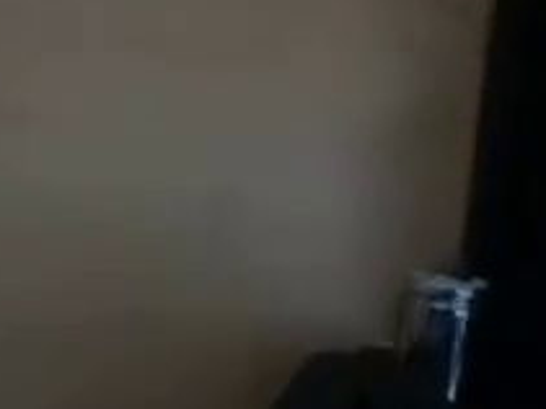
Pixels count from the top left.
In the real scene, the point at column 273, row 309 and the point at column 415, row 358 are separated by 2 centimetres, point to point.
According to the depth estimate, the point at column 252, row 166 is 10 centimetres from the camera.
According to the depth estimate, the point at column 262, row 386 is 10 centimetres from the camera.
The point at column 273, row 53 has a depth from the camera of 9 centimetres.
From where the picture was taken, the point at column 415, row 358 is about 10 centimetres away.
